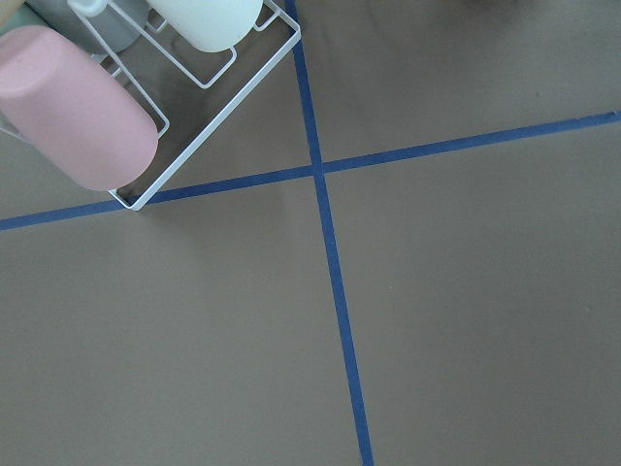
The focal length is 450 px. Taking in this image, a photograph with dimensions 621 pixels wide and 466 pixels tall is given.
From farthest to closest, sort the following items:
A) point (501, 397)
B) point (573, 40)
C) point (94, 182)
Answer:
point (573, 40)
point (501, 397)
point (94, 182)

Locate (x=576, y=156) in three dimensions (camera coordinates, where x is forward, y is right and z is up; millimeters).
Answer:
(394, 232, 69)

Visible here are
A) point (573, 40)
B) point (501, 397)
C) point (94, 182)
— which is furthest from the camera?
point (573, 40)

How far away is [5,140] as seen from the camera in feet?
1.399

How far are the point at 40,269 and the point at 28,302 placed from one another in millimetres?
31

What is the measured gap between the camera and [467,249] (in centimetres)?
39.1

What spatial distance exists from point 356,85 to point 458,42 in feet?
0.330

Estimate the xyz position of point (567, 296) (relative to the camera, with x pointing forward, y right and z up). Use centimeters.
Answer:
(38.3, 21.7, -5.2)

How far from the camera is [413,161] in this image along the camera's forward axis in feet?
1.318

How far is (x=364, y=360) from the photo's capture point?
38.7 cm

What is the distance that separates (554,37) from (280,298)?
34.0cm

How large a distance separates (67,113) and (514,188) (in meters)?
0.351

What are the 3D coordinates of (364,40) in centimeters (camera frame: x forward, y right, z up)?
(41.6, 4.9, 18.0)

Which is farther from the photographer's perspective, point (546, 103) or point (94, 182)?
point (546, 103)

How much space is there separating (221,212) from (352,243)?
0.397 feet

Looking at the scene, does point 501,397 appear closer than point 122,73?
Yes

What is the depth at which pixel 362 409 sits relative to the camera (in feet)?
1.256

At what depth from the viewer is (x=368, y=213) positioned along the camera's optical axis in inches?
15.73

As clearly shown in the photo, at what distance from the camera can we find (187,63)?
419mm

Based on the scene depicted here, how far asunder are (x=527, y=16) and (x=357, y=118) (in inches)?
7.13

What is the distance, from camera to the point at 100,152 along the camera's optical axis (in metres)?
0.316

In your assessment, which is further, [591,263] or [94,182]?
[591,263]

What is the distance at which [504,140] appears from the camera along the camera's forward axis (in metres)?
0.399
